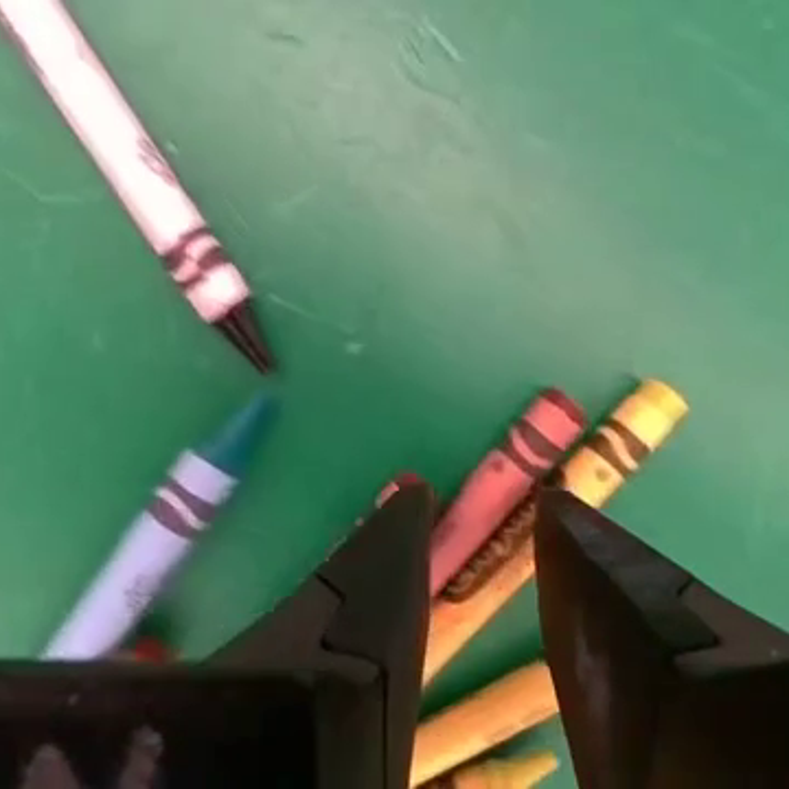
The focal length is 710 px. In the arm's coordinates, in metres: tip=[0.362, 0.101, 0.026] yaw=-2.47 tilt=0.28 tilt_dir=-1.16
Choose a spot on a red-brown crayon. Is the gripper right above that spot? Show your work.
Red-brown crayon: pixel (498, 483)
Going straight down, the gripper lands at: (463, 500)
Error right in the image: about 0.006 m
Error up in the image: about 0.003 m
Image right, in the arm's axes = (cos(yaw), sin(yaw)) = (cos(-2.47), sin(-2.47)) = (-0.783, -0.622)
Image up, in the arm's axes = (-sin(yaw), cos(yaw)) = (0.622, -0.783)
Move = error right * image right + error up * image up = 0.006 * (-0.783, -0.622) + 0.003 * (0.622, -0.783) = (-0.003, -0.006) m
Goal = tip + move = (0.362, 0.101) + (-0.003, -0.006) = (0.359, 0.095) m
Length of the move = sqrt((-0.003)^2 + (-0.006)^2) = 0.007 m
Lined up (within 0.02 m)? 0.007 < 0.02, so yes
